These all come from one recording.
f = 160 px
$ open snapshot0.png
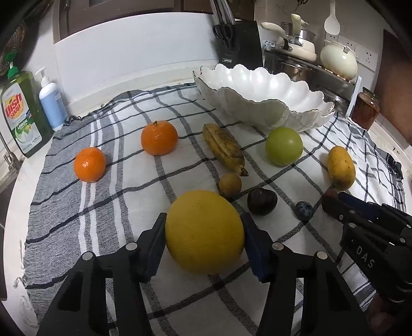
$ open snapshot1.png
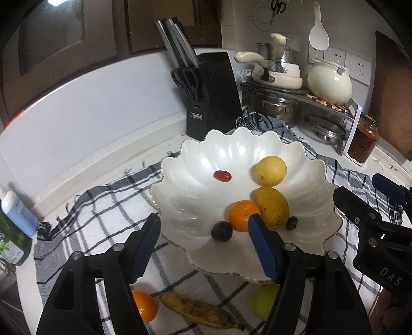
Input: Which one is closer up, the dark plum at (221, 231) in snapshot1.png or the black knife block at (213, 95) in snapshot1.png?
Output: the dark plum
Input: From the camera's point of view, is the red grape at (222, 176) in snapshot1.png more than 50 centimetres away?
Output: no
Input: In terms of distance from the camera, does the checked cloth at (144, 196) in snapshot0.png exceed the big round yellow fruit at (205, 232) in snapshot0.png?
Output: yes
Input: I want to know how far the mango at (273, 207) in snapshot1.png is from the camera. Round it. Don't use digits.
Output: twenty centimetres
